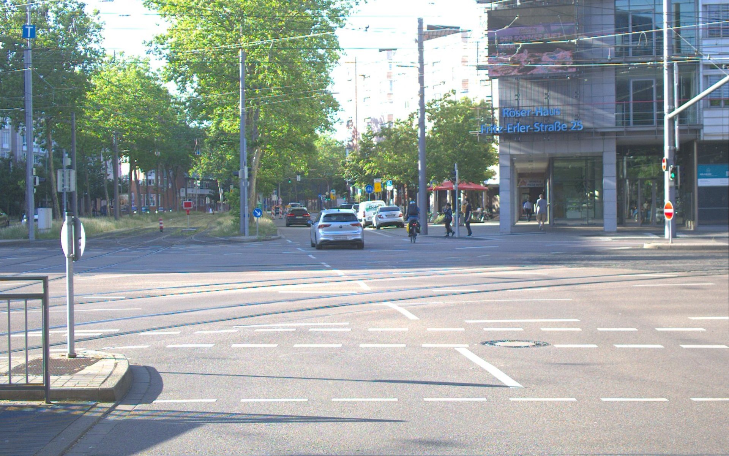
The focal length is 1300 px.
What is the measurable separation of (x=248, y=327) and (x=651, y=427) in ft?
27.6

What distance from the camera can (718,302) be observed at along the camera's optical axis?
65.5 feet

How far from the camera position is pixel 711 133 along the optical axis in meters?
60.4

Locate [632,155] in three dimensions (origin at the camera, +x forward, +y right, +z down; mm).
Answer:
(67715, 14062, -3531)

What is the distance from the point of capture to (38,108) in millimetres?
69956

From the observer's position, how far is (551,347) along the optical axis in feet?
46.9

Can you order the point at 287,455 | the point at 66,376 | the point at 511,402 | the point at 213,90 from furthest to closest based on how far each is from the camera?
1. the point at 213,90
2. the point at 66,376
3. the point at 511,402
4. the point at 287,455

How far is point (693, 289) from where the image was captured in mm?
22613

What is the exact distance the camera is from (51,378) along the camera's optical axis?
10.9 m

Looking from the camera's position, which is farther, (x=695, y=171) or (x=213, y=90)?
(x=213, y=90)

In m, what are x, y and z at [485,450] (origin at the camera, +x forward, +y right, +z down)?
(8.18, 0.78, 1.42)

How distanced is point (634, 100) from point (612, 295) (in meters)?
41.4

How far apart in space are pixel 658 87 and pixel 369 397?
178ft

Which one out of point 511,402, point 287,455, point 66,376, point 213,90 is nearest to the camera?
point 287,455

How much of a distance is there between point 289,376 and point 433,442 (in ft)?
11.2

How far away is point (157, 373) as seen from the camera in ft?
39.6

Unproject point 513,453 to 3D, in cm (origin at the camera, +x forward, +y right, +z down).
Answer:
(813, 95, 143)

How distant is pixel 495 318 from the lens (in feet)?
58.3

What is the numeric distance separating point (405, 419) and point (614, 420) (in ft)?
4.89

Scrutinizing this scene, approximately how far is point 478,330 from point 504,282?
975 centimetres

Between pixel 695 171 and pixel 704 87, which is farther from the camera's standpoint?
pixel 695 171

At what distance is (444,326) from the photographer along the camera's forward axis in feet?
54.3
